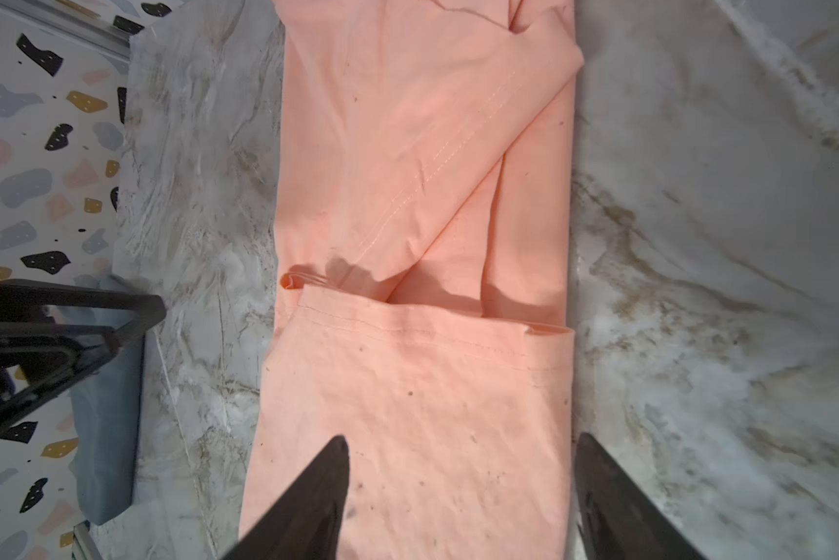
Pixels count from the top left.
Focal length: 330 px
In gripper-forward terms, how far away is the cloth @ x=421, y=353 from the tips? approximately 3.0 in
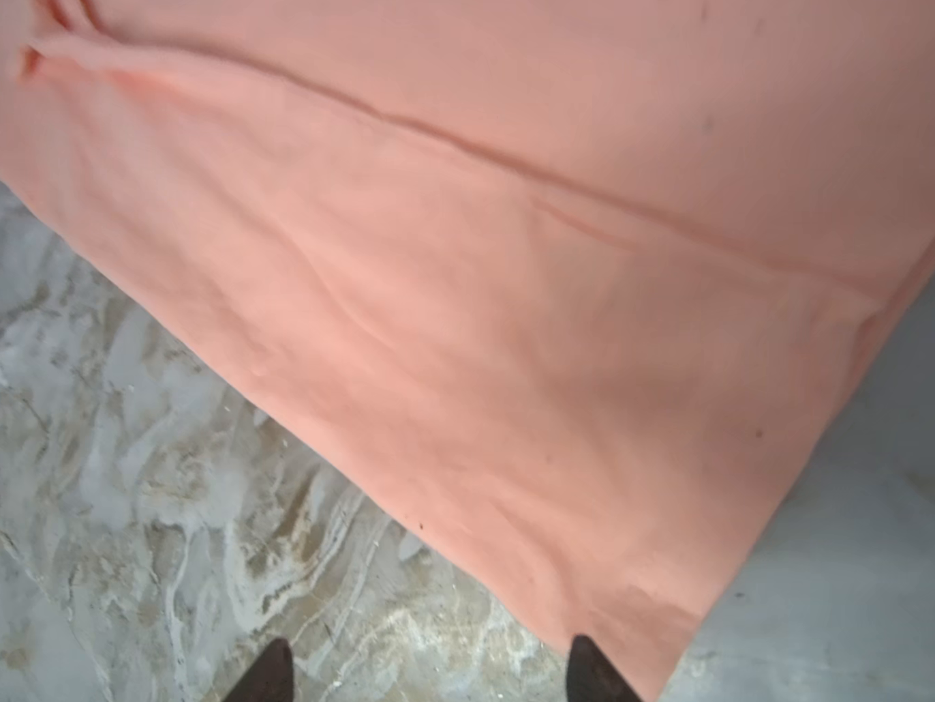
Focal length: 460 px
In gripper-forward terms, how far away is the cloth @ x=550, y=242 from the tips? approximately 4.1 in
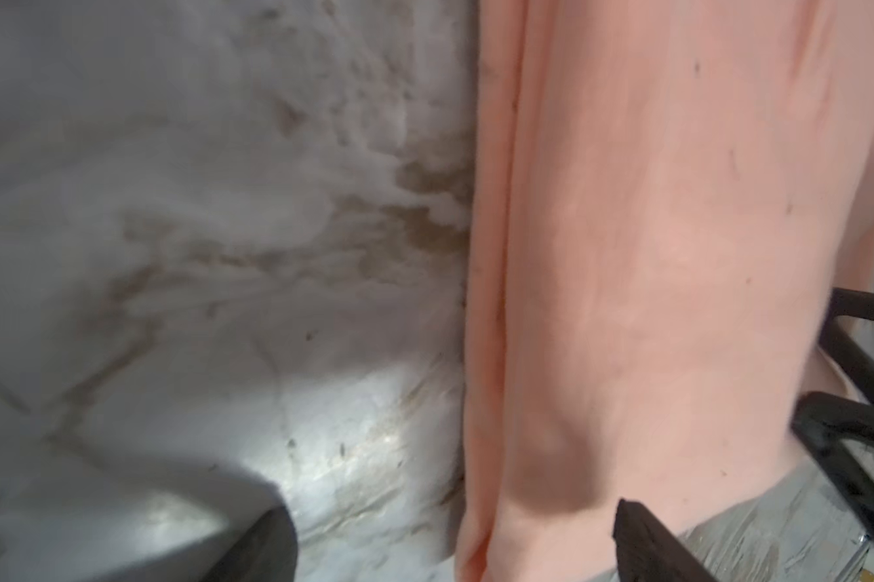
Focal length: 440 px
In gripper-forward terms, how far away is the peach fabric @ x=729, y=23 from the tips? approximately 1.4 in
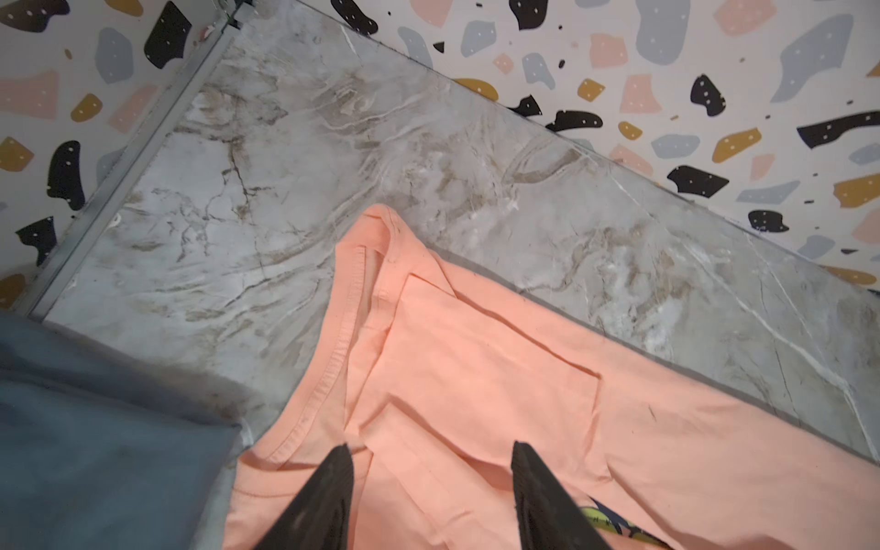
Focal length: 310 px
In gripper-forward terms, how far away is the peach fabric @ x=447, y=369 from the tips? approximately 5.5 in
